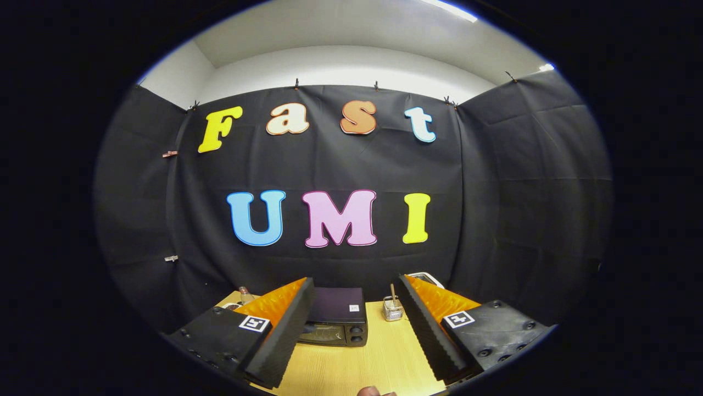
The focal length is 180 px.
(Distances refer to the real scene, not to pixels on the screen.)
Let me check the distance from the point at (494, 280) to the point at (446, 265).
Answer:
36.4 cm
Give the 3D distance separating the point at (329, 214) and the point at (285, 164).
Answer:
35.3 cm
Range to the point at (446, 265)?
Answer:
91.5 cm
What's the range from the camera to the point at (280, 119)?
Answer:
77.9 cm
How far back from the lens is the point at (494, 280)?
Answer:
70.1 cm
